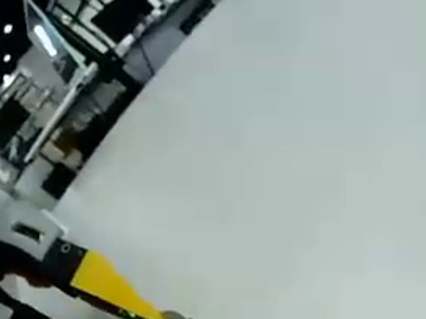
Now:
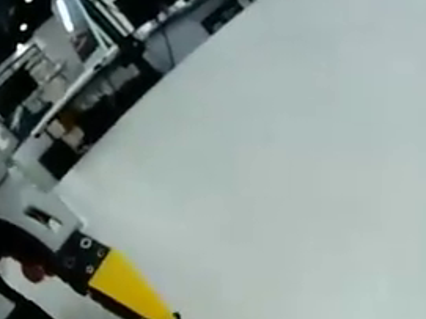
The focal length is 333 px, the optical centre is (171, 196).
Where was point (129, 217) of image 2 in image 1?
[124, 225]
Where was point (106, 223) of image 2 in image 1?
[103, 235]
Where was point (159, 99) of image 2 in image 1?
[143, 108]
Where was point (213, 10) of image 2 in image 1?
[188, 13]
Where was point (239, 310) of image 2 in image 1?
[228, 295]
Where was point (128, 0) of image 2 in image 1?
[104, 17]
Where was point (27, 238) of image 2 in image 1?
[17, 252]
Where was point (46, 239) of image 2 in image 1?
[33, 251]
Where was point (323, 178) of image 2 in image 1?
[296, 155]
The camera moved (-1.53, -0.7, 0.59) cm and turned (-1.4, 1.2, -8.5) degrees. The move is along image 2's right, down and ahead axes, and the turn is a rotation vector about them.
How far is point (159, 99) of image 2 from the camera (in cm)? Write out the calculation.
Same point in image 1: (143, 108)
Lens distortion: small
With the camera's turn undone = (143, 108) rotated by (1.4, -1.2, 8.5) degrees = (150, 95)
Parallax in x = 150 - 159 = -9 px, too small to triangulate
Depth ≈ 55.5 cm
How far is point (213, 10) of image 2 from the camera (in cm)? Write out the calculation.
Same point in image 1: (188, 13)
Lens distortion: too large to triangulate
Depth ≈ 178.9 cm
